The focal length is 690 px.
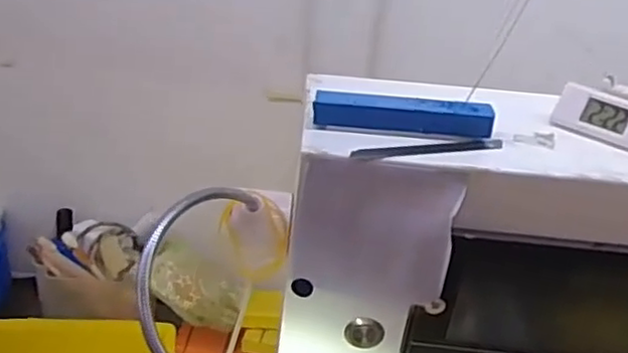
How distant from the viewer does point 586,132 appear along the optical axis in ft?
1.21

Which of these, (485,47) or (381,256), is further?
(485,47)

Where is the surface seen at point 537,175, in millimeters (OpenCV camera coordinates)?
(102, 0, 334)

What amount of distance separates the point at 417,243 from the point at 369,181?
41 millimetres

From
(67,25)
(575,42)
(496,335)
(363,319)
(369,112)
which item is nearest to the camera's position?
(369,112)

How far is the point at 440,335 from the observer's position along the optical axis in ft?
1.22

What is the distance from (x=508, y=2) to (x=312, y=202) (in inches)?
14.09

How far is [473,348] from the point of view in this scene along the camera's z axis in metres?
0.37

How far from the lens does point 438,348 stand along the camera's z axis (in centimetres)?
37.4

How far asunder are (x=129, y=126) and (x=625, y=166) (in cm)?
46.7

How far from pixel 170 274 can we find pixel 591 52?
0.42 meters

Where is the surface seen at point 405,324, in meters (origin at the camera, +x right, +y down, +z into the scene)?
(0.048, 0.079, 0.373)

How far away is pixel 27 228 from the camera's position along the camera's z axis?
700mm

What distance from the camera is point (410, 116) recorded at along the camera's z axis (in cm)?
34.3

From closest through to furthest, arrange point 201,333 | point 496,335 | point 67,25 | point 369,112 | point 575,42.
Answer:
point 369,112
point 496,335
point 67,25
point 575,42
point 201,333

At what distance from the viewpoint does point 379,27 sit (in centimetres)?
60.3

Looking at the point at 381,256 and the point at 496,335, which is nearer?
the point at 381,256

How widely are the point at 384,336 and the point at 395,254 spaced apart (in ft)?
0.19

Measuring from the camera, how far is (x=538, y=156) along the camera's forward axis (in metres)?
0.35

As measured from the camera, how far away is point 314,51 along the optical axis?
1.991ft

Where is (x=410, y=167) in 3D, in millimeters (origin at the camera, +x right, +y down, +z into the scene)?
(44, -4, 327)

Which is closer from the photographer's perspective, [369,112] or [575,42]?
[369,112]

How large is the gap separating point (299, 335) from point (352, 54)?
0.30 m
